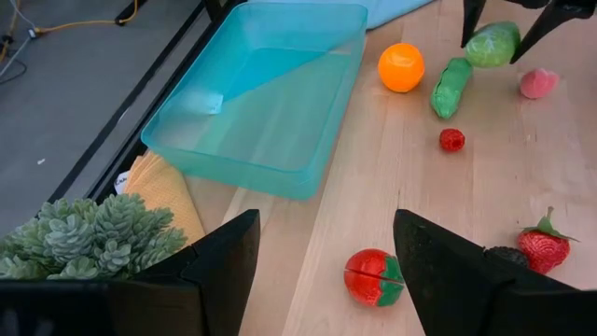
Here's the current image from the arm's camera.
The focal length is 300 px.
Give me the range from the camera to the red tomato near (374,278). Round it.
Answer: 23 cm.
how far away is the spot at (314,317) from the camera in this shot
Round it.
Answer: 25 cm.
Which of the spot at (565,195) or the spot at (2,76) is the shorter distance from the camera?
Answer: The spot at (565,195).
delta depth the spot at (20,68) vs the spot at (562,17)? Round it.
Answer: 198 cm.
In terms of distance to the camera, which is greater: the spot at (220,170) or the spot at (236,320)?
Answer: The spot at (220,170).
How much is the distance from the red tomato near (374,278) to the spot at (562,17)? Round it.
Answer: 28 cm.
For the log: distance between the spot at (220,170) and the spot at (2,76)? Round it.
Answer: 296 cm.
